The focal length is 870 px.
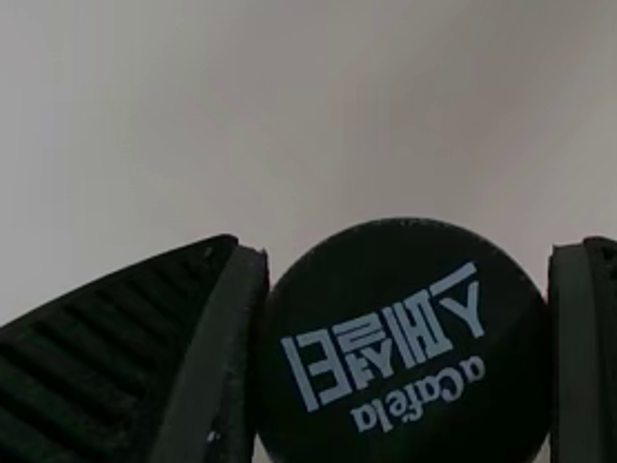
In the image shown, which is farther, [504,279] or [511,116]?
[511,116]

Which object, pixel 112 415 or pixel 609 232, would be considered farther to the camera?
pixel 609 232

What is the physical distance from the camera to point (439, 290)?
0.112 meters

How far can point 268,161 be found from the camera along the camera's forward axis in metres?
0.378

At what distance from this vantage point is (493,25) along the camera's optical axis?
399mm

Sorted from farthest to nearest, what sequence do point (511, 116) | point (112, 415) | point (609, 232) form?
point (511, 116) > point (609, 232) > point (112, 415)

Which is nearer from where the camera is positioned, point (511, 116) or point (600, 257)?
point (600, 257)

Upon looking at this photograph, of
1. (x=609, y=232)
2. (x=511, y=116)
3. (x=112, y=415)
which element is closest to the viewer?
(x=112, y=415)

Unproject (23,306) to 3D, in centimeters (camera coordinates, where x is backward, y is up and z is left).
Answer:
(-36.1, -2.8, 10.7)

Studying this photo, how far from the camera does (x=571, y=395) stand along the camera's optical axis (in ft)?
0.295

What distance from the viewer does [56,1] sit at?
16.78 inches

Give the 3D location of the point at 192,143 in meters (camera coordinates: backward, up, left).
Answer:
(-0.386, 0.038, 0.048)

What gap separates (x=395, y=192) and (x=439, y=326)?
259mm

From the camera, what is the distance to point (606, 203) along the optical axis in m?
0.354

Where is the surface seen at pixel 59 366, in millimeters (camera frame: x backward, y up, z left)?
(-100, -14, 26)

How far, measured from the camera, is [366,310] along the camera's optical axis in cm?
11.2

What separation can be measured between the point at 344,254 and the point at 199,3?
326 millimetres

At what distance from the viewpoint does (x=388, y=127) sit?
380 millimetres

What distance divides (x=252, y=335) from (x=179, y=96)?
296 millimetres

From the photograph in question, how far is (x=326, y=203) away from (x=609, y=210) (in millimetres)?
119

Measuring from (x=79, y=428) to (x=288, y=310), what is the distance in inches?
1.24

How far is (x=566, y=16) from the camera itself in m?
0.397
